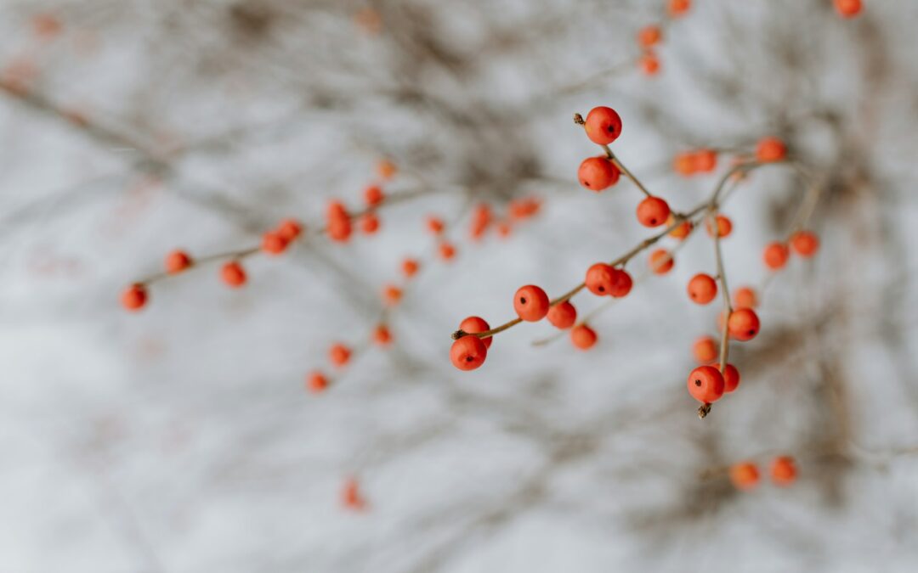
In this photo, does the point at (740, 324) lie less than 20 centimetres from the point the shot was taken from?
yes
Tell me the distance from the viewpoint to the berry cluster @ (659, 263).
0.151 metres
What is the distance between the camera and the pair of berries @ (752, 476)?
0.206 metres
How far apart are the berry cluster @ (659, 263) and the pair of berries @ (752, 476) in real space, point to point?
0.086 metres
